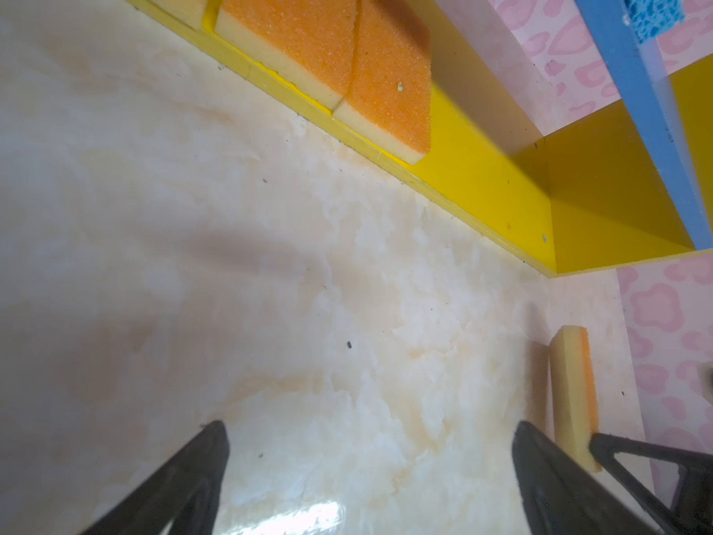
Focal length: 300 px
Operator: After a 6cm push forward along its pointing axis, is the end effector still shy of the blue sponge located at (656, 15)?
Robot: Yes.
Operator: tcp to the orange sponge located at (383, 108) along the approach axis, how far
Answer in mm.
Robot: 153mm.
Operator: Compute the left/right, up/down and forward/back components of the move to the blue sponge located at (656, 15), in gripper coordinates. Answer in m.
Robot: Right 0.122m, up 0.119m, forward 0.092m.
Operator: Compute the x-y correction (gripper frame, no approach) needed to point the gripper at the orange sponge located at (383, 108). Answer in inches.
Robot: Right 0.5in, up 3.4in.
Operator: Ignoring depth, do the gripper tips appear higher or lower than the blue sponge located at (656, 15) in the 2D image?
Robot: Lower.
